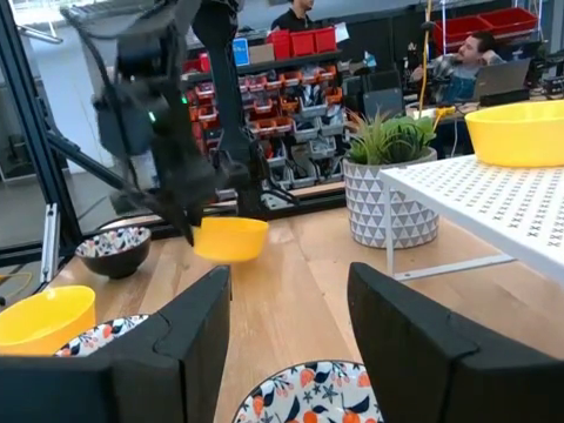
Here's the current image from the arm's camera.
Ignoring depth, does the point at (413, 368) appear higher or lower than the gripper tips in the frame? lower
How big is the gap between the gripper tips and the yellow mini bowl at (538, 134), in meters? 0.350
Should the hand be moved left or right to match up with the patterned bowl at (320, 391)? right
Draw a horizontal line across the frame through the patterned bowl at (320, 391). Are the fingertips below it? no
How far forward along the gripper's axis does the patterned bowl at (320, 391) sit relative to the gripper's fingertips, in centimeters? 11.0
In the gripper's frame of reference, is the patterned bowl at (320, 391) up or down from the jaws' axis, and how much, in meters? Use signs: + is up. -0.155
